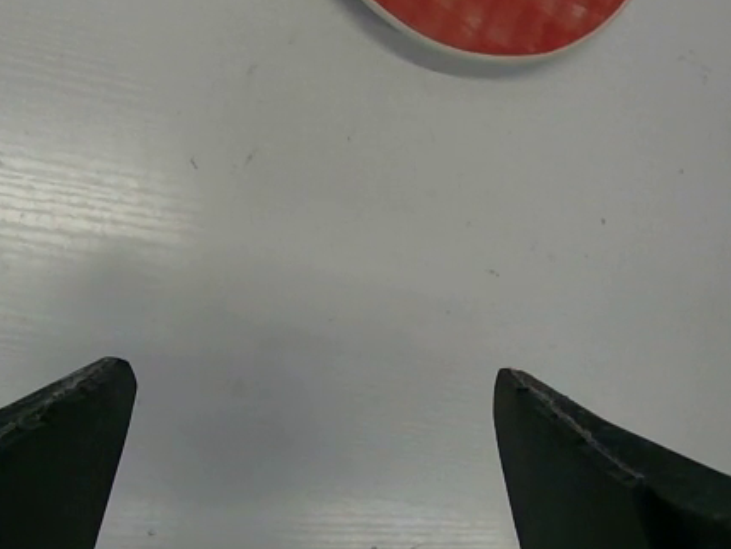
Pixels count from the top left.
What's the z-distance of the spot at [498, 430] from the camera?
5.7 in
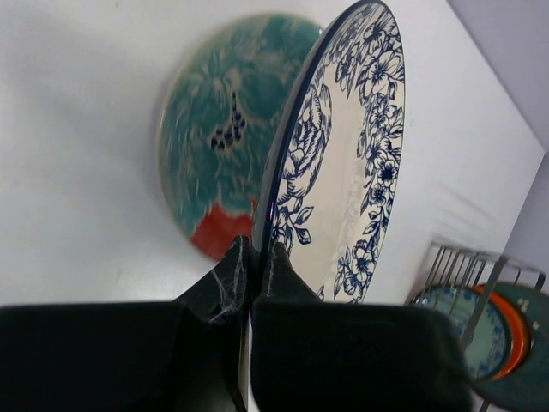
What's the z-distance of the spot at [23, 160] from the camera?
8.0 in
